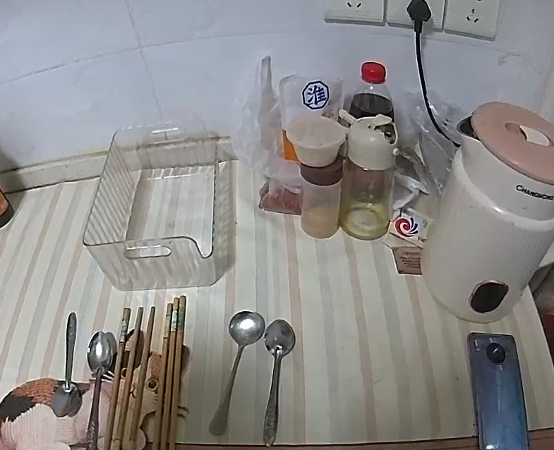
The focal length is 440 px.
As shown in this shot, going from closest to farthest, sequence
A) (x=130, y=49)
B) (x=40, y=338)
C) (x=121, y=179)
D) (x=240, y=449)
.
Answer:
(x=240, y=449) → (x=40, y=338) → (x=130, y=49) → (x=121, y=179)

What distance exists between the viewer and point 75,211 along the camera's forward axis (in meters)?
0.70

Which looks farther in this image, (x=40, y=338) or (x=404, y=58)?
(x=404, y=58)

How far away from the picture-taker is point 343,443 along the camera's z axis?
44.2 centimetres

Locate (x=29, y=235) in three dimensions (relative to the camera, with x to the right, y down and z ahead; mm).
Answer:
(-421, 3, 673)

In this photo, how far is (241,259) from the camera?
616 millimetres

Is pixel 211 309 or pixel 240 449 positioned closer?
pixel 240 449

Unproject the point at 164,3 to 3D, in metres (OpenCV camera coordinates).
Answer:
(-0.138, -0.325, 0.559)

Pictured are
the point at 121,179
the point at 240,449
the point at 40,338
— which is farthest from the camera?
the point at 121,179

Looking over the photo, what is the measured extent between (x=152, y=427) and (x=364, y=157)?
0.42 meters

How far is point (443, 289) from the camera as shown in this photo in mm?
543

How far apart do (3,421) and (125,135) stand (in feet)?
1.65

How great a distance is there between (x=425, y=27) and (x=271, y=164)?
324 millimetres

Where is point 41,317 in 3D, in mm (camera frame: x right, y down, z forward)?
(-339, 125, 561)

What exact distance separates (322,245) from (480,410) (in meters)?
0.31

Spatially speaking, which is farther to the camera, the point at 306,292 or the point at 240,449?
the point at 306,292

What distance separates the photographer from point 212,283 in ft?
1.92

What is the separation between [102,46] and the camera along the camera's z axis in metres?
0.60

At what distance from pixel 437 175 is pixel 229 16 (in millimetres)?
381

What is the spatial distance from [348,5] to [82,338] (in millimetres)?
600

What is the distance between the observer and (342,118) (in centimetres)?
57.5

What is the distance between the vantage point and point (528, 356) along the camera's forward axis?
1.674 ft

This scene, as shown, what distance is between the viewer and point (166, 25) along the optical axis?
586mm
